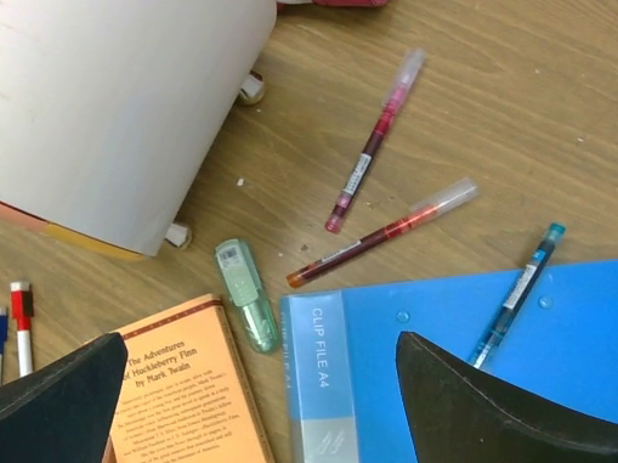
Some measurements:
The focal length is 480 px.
Gust hitting the blue pen located at 512,303 on its outward-facing side: would it move right or left in the photo? Answer: Left.
If this photo were rotated 180 degrees, which side of the red pen located at 393,101 would the blue pen located at 512,303 be on: right or left? Answer: Left.
